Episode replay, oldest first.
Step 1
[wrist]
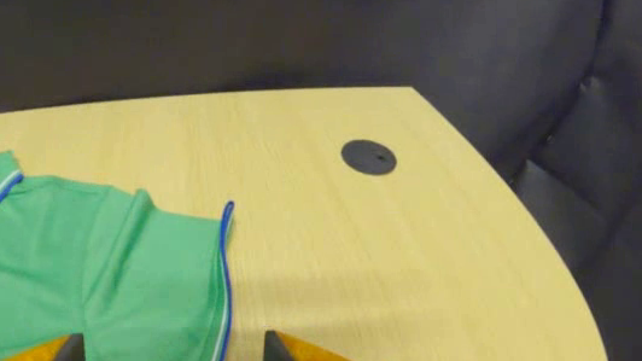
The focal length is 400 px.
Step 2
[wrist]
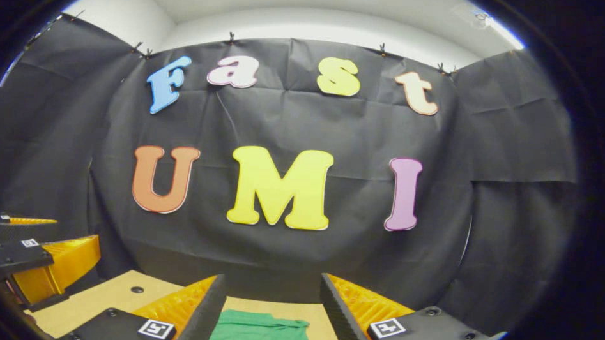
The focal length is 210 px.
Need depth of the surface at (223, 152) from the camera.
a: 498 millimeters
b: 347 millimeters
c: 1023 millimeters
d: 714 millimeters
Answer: d
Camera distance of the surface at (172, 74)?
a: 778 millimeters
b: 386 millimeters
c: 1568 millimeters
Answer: a
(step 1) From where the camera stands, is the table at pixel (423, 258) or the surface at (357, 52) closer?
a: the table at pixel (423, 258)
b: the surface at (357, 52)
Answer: a
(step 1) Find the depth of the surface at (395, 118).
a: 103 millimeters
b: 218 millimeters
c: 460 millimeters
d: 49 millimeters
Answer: c
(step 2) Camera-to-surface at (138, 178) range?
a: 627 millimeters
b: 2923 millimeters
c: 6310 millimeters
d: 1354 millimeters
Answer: a
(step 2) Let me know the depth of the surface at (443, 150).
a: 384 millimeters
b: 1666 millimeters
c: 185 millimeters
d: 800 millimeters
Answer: d
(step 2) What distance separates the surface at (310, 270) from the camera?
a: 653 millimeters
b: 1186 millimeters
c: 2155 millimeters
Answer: a
